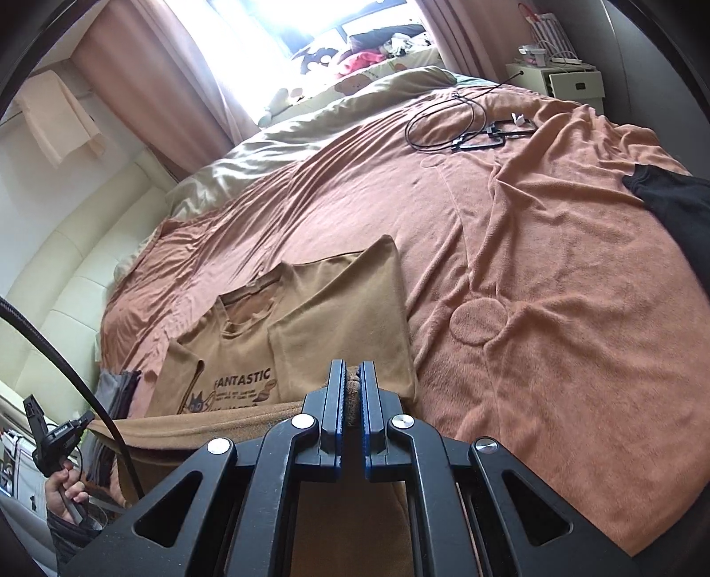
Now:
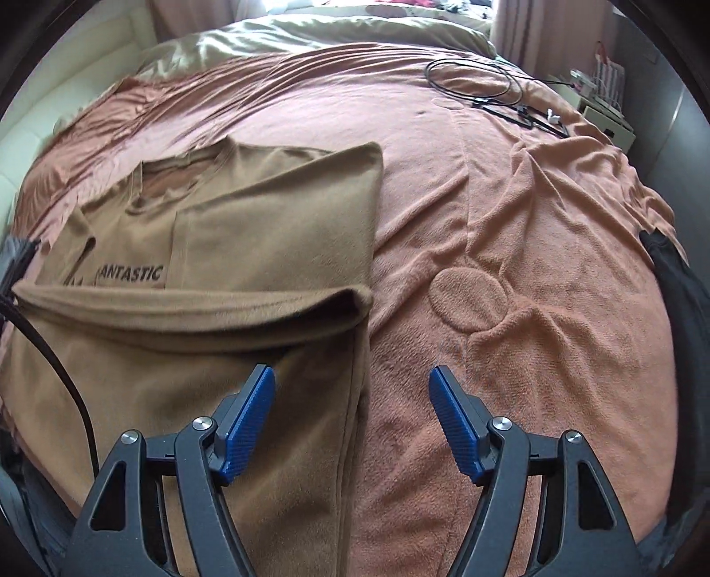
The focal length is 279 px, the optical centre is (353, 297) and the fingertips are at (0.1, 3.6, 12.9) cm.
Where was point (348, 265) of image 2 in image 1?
[391, 329]
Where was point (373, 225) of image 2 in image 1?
[402, 297]
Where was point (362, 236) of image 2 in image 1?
[395, 307]
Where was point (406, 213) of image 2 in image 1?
[422, 279]
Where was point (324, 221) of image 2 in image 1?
[370, 306]
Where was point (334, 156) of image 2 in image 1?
[363, 255]
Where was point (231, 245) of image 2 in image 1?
[315, 341]
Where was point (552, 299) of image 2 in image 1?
[544, 292]
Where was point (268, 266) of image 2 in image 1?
[343, 347]
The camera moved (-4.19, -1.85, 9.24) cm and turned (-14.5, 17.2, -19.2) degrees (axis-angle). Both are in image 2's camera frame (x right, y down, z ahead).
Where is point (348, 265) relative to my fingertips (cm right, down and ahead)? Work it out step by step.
Same point in image 1: (391, 329)
Lens distortion: small
Corrected for the turn = (391, 329) rotated by (14.5, -17.2, 19.2) degrees = (307, 255)
Shift in x = 307 - 348 = -41 px
Pixels from centre = 307 - 353 = -46 px
Depth = (focal length × move right - pixels from centre × move ahead) / shift = (279 × (-4.19) - (-46) × 9.24) / (-41) = (-1169.01 - (-425.04)) / (-41) = -743.97 / (-41) = 18.1 cm
Right of the camera = (x - centre x) × depth / focal length = (348 - 353) × 18.1 / 279 = -0.3 cm
Down from the camera = (y - centre y) × depth / focal length = (265 - 297) × 18.1 / 279 = -2.1 cm
From the fingertips = (right, down, depth) - fingertips = (-0.3, -2.1, 18.1) - (0.1, 3.6, 12.9) = (-0.4, -5.7, 5.2) cm
Between the fingers? no
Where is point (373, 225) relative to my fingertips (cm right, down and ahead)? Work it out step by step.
Same point in image 1: (402, 297)
Lens distortion: small
Corrected for the turn = (402, 297) rotated by (14.5, -17.2, 19.2) degrees = (328, 228)
Shift in x = 328 - 373 = -45 px
Pixels from centre = 328 - 353 = -25 px
Depth = (focal length × move right - pixels from centre × move ahead) / shift = (279 × (-4.19) - (-25) × 9.24) / (-45) = (-1169.01 - (-231)) / (-45) = -938.01 / (-45) = 20.8 cm
Right of the camera ≈ 1.6 cm
Down from the camera ≈ -5.6 cm
From the fingertips = (right, down, depth) - fingertips = (1.6, -5.6, 20.8) - (0.1, 3.6, 12.9) = (1.5, -9.2, 7.9) cm
Between the fingers? no
